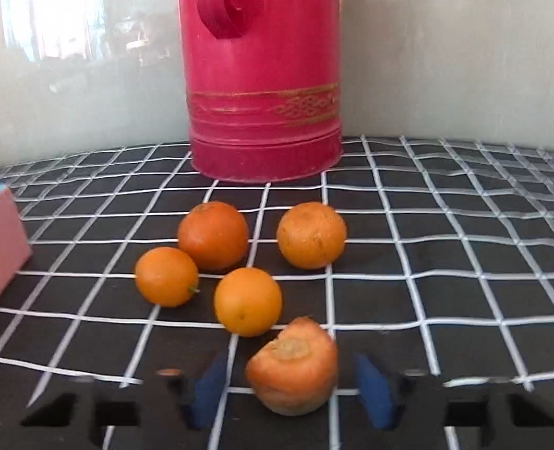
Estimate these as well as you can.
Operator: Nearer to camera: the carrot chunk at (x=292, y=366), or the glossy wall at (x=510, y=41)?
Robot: the carrot chunk
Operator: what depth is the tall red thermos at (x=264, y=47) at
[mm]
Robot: approximately 271 mm
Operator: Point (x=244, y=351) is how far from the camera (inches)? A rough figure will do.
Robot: approximately 7 in
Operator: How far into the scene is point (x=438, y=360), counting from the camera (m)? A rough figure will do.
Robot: approximately 0.15 m
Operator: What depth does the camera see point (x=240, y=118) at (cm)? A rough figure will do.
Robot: approximately 30 cm
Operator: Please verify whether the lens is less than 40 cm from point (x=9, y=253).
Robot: yes
